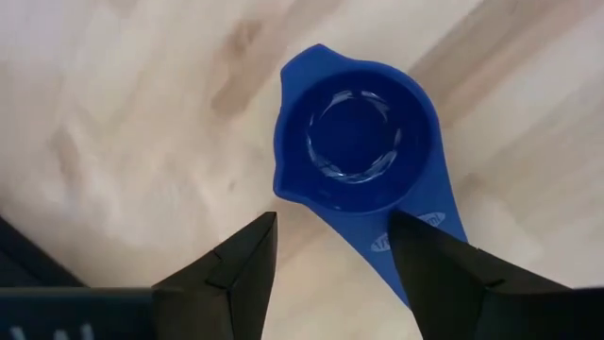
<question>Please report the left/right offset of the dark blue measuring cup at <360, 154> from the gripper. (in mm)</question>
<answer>right 11</answer>
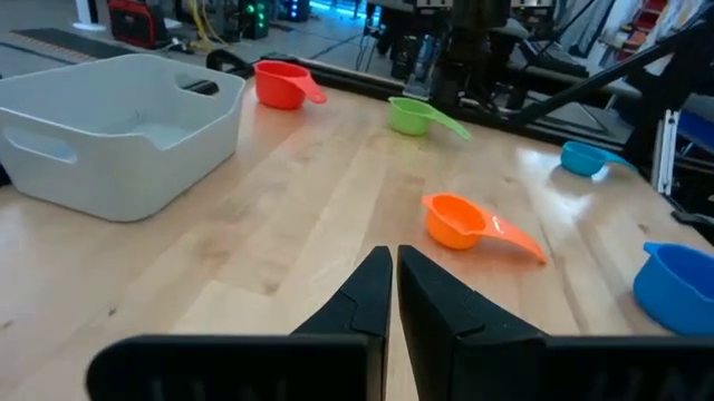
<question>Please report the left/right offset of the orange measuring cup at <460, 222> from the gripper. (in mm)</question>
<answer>right 89</answer>
